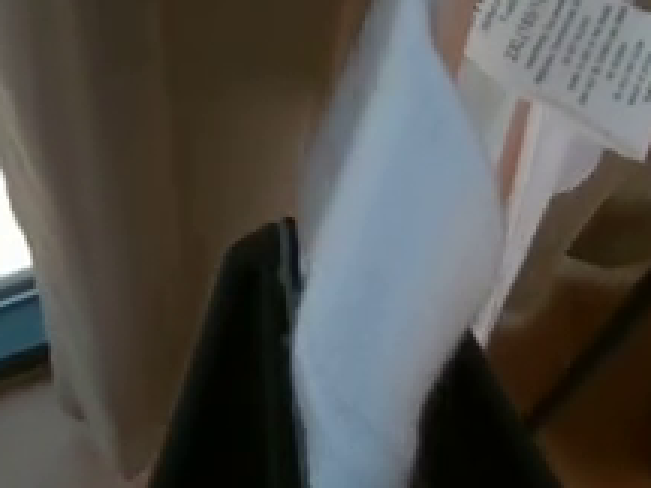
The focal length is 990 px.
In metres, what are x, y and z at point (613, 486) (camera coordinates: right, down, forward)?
(0.375, 0.319, 1.308)

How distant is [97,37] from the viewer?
0.58m

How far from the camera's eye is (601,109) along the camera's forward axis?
145 mm

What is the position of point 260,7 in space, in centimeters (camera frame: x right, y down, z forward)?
(-4.0, -14.4, 61.5)

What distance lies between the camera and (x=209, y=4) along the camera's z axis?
631mm

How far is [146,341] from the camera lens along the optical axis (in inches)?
36.63

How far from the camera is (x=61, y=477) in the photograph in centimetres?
124.1

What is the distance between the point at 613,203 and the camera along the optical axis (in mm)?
1282

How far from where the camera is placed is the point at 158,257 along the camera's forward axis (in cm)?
85.4

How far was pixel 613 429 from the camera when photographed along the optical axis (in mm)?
1352

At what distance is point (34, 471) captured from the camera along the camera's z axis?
1.24 meters

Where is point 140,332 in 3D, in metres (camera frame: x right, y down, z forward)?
(-0.171, 0.083, 0.905)
